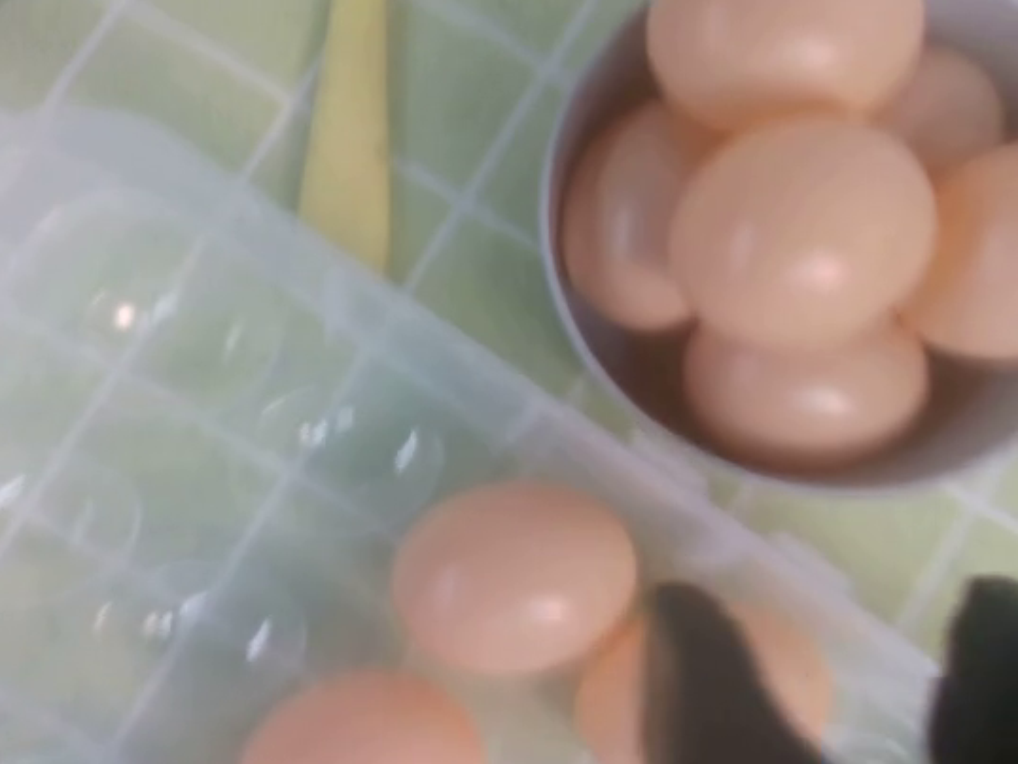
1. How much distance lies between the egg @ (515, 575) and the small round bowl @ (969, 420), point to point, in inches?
Approximately 3.8 inches
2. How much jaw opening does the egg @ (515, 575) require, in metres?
Approximately 0.051 metres
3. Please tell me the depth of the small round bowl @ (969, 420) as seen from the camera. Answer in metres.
Approximately 0.234 metres
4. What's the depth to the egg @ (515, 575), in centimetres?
Approximately 23.0 centimetres
